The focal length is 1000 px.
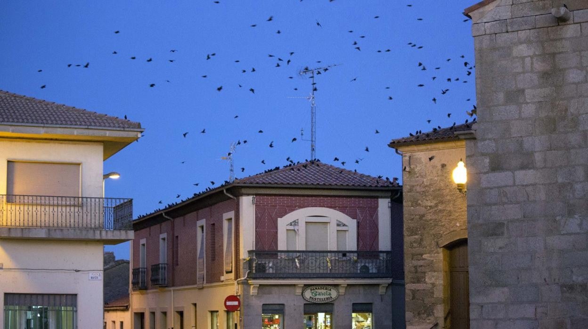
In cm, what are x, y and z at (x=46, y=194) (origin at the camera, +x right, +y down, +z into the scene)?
(-598, 72, 2414)

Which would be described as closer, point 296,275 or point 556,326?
point 556,326

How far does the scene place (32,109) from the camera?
2467 centimetres

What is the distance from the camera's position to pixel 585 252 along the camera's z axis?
15.0m

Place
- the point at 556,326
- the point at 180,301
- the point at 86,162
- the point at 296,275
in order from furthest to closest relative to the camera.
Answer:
the point at 180,301, the point at 296,275, the point at 86,162, the point at 556,326

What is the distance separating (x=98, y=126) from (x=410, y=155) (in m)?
7.55

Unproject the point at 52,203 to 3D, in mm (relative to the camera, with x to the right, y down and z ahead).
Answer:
(-5825, 936, 24078)

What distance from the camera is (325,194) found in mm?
33719

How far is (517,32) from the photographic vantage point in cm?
1586

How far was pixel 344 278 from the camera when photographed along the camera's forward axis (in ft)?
108

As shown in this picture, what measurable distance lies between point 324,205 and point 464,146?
13.3 metres

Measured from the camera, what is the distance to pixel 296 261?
3288 centimetres

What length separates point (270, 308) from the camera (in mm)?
32625

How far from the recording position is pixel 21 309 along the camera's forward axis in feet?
77.2

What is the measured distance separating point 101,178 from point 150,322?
19652 millimetres

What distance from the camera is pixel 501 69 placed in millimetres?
15898

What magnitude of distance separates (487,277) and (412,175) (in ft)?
21.8

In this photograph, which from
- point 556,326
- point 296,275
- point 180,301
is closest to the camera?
point 556,326

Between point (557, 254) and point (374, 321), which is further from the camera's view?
point (374, 321)

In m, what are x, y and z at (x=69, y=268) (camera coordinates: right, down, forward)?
(-5.36, 2.49, 23.83)

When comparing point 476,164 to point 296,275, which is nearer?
point 476,164

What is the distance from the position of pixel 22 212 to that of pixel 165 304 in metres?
18.0

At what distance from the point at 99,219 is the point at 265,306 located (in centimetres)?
972
